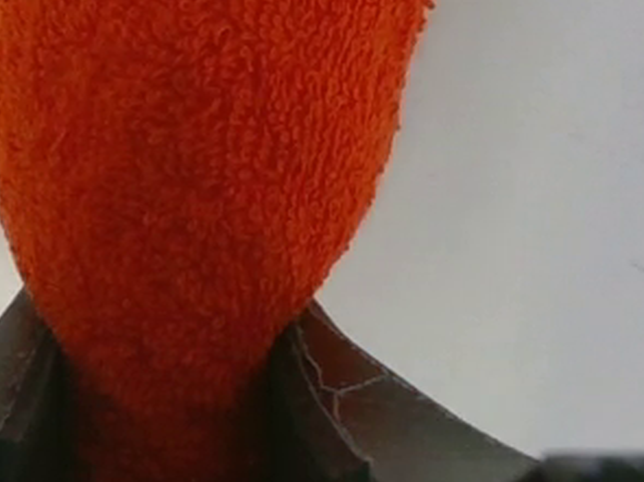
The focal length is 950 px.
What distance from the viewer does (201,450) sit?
0.350 ft

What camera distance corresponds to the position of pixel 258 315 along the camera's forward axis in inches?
4.12

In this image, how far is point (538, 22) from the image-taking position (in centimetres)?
22.8

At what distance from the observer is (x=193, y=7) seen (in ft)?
0.302

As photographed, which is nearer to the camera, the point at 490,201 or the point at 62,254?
the point at 62,254

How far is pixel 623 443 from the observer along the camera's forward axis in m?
0.299

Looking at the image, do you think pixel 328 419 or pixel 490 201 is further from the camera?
pixel 490 201

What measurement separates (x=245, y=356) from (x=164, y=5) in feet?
0.130

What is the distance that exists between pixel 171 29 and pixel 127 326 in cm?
3.2

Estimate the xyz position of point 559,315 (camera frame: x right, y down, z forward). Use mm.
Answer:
(63, 19, 269)

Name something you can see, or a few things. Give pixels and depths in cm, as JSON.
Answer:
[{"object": "orange-red towel", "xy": [210, 59], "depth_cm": 9.3}]

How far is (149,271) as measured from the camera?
3.92 inches

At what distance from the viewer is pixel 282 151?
99mm

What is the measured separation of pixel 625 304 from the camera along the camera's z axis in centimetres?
27.4

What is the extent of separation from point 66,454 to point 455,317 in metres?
0.166

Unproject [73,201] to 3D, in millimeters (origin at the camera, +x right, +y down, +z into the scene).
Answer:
(-27, -4, 98)

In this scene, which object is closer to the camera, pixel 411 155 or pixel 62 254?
pixel 62 254
